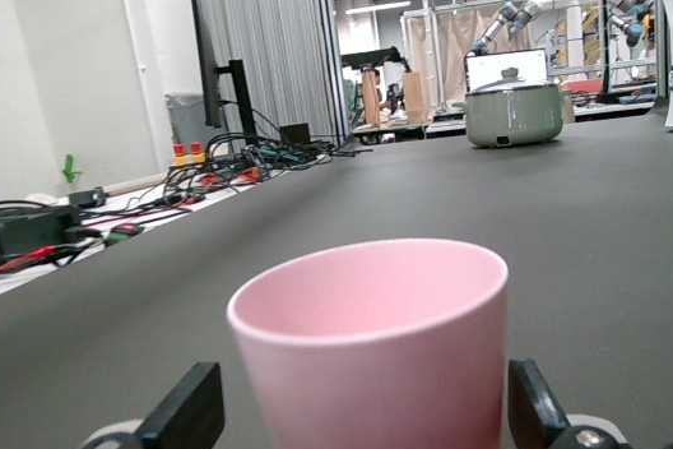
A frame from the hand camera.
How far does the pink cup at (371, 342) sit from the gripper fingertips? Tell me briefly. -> The gap between the jaw tips and the pink cup at (371, 342) is about 2.8 in.
